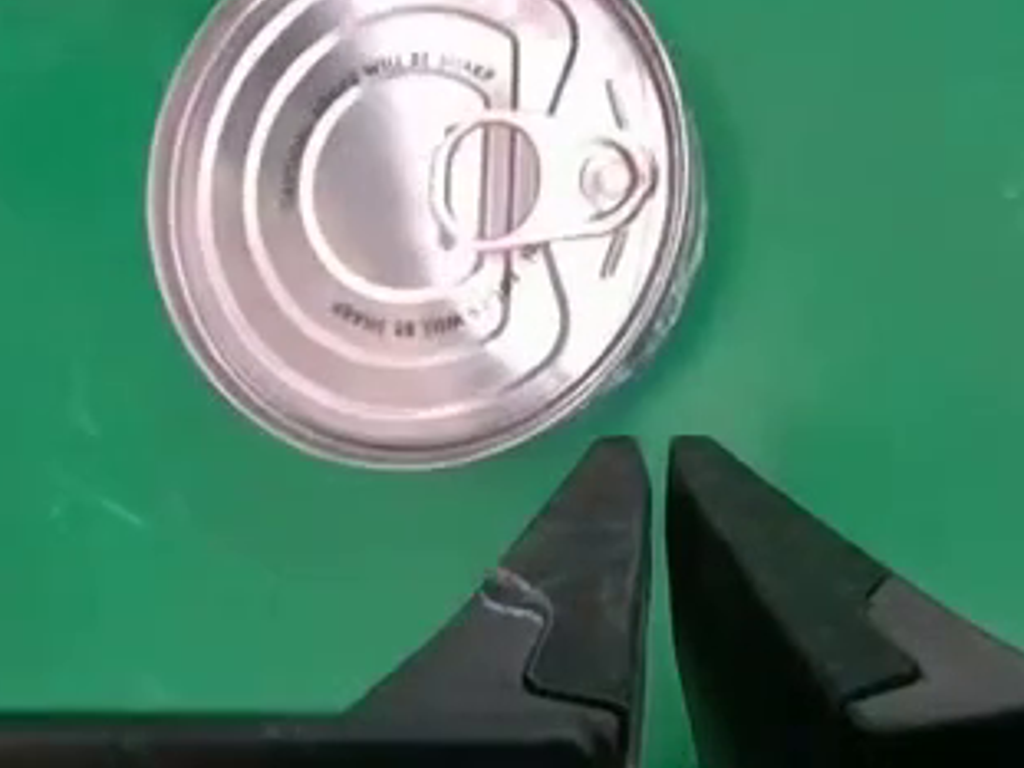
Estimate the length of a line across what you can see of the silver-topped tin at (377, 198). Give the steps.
True size ≈ 8.2 cm
Edges: (160, 271), (679, 98)
Size in the image = √((679 - 160)² + (271 - 98)²) = 547 px
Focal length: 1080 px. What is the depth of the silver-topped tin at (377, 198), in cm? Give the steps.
Distance from the camera = focal length × true size / size in the image = 1080 × 8.2 / 547 = 16.2 cm
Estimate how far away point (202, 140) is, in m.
0.164
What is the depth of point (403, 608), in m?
0.188
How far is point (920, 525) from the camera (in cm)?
16.9
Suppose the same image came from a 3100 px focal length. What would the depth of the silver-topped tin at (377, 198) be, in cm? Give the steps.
Distance from the camera = focal length × true size / size in the image = 3100 × 8.2 / 547 = 46.5 cm
